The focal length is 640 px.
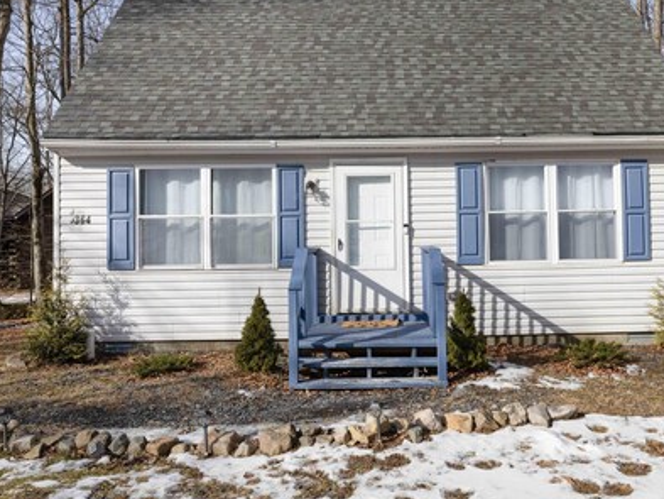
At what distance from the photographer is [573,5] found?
954 centimetres

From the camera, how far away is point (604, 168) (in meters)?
7.68

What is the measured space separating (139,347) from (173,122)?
2.79 metres

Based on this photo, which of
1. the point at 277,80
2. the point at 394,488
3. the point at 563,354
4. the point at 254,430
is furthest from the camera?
the point at 277,80

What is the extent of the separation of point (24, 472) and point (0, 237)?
65.8ft

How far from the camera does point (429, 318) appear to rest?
7.10 metres

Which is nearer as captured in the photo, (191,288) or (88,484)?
(88,484)

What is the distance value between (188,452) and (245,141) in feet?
13.4

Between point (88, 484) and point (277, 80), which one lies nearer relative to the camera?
point (88, 484)

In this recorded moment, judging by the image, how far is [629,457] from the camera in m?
4.30

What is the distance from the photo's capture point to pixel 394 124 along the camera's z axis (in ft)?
25.8

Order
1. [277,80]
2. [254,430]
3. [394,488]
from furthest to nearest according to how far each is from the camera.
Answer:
[277,80]
[254,430]
[394,488]

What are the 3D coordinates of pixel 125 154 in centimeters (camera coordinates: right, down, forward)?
(-250, -117, 810)

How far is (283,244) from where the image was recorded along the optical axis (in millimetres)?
8019

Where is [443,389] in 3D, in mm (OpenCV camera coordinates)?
(1061, 1320, 6034)

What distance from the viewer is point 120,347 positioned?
27.0ft

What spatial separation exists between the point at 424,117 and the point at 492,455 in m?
4.65

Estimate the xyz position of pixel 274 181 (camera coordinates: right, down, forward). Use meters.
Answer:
(-0.70, -0.85, 8.04)

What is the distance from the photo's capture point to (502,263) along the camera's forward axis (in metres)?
7.81

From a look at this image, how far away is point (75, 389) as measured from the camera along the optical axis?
6678 millimetres

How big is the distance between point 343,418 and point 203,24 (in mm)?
6732

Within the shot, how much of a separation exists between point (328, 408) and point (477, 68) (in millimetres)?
5237

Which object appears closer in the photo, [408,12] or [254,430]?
[254,430]
